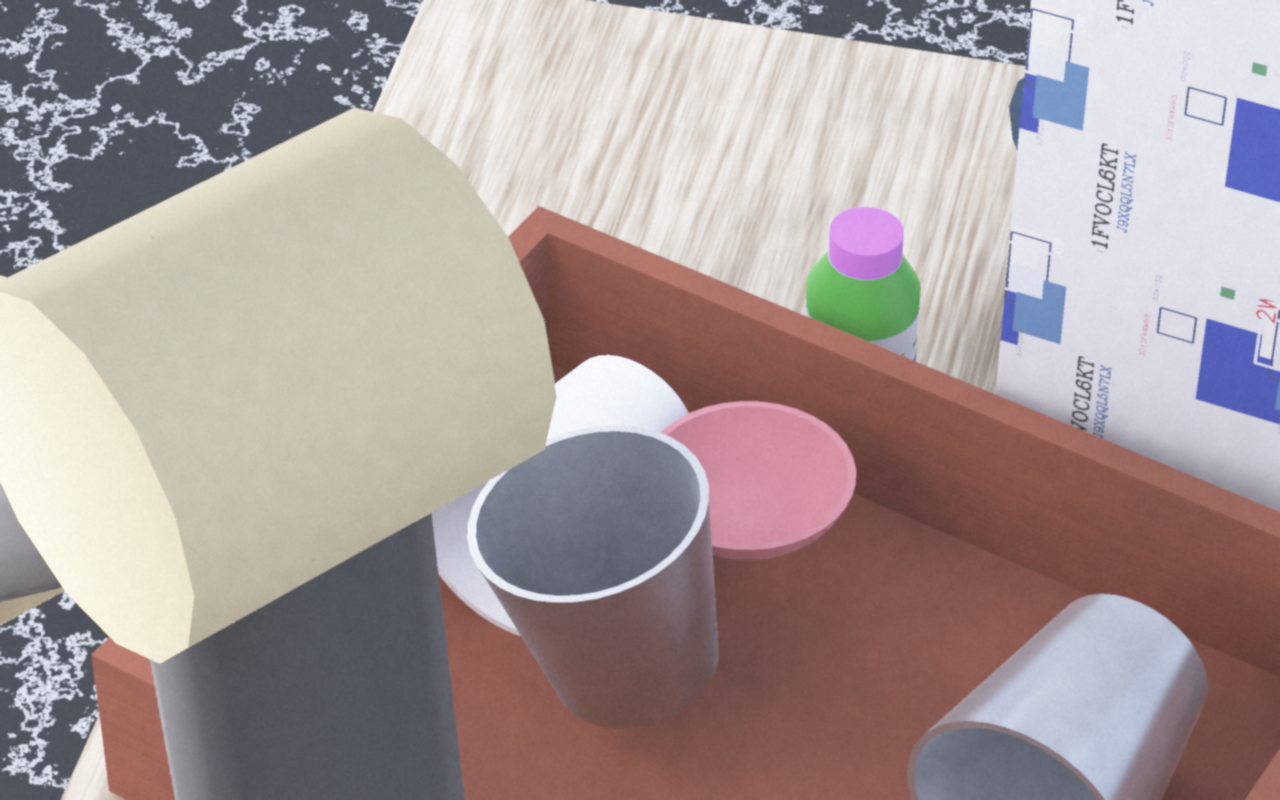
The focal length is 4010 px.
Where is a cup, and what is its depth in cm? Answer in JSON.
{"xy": [597, 542], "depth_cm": 151.2}
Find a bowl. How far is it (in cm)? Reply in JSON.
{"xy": [767, 476], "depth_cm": 157.2}
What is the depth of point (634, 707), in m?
1.48
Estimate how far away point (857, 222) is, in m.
1.61
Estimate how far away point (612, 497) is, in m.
1.50
